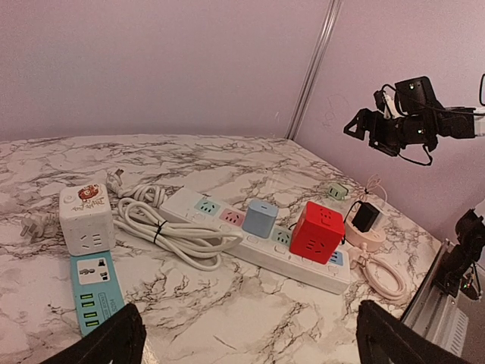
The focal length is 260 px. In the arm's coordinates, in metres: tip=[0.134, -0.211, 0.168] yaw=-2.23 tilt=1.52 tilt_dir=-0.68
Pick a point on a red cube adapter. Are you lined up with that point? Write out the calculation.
Red cube adapter: pixel (319, 231)
Spot straight below the gripper: below the image
Error right in the image ≈ 0.123 m
Error up in the image ≈ 0.204 m
Image right, in the arm's axes = (cos(yaw), sin(yaw)) = (cos(-2.23), sin(-2.23)) = (-0.612, -0.790)
Image up, in the arm's axes = (-sin(yaw), cos(yaw)) = (0.790, -0.612)
Move = error right × image right + error up × image up = 0.123 × (-0.612, -0.790) + 0.204 × (0.790, -0.612) = (0.086, -0.222) m
New position = tip + move = (0.134, -0.211) + (0.086, -0.222) = (0.220, -0.433) m
Length of the move = √(0.086² + (-0.222)²) = 0.238 m
Lined up (within 0.02 m)? 0.238 ≥ 0.02, so no
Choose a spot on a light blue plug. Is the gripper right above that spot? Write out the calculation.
Light blue plug: pixel (261, 214)
Spot straight below the gripper: below the image
Error right in the image ≈ 0.047 m
Error up in the image ≈ 0.233 m
Image right, in the arm's axes = (cos(yaw), sin(yaw)) = (cos(-2.23), sin(-2.23)) = (-0.612, -0.790)
Image up, in the arm's axes = (-sin(yaw), cos(yaw)) = (0.790, -0.612)
Move = error right × image right + error up × image up = 0.047 × (-0.612, -0.790) + 0.233 × (0.790, -0.612) = (0.155, -0.180) m
New position = tip + move = (0.134, -0.211) + (0.155, -0.180) = (0.289, -0.391) m
Length of the move = √(0.155² + (-0.180)²) = 0.238 m
Lined up (within 0.02 m)? 0.238 ≥ 0.02, so no
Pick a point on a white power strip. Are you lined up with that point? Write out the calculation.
White power strip: pixel (187, 206)
Spot straight below the gripper: below the image
Error right in the image ≈ -0.056 m
Error up in the image ≈ 0.264 m
Image right, in the arm's axes = (cos(yaw), sin(yaw)) = (cos(-2.23), sin(-2.23)) = (-0.612, -0.790)
Image up, in the arm's axes = (-sin(yaw), cos(yaw)) = (0.790, -0.612)
Move = error right × image right + error up × image up = -0.056 × (-0.612, -0.790) + 0.264 × (0.790, -0.612) = (0.243, -0.117) m
New position = tip + move = (0.134, -0.211) + (0.243, -0.117) = (0.377, -0.328) m
Length of the move = √(0.243² + (-0.117)²) = 0.270 m
Lined up (within 0.02 m)? 0.270 ≥ 0.02, so no
